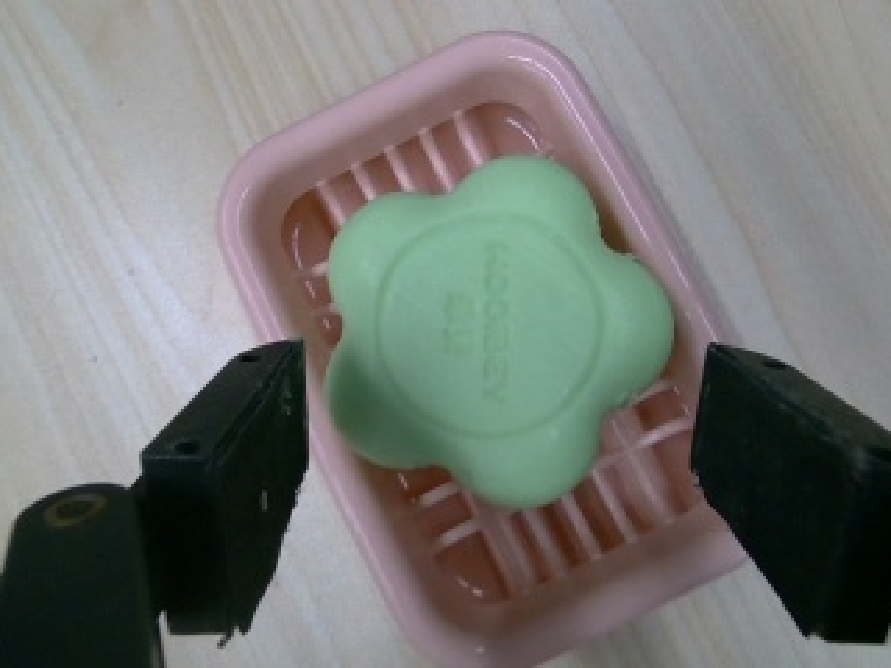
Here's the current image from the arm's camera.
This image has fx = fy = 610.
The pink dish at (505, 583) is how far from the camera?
13.4 centimetres

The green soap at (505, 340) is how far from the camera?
10.3 centimetres

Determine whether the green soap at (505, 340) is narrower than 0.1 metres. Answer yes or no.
Yes

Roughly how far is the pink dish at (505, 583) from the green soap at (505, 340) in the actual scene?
6.2 centimetres

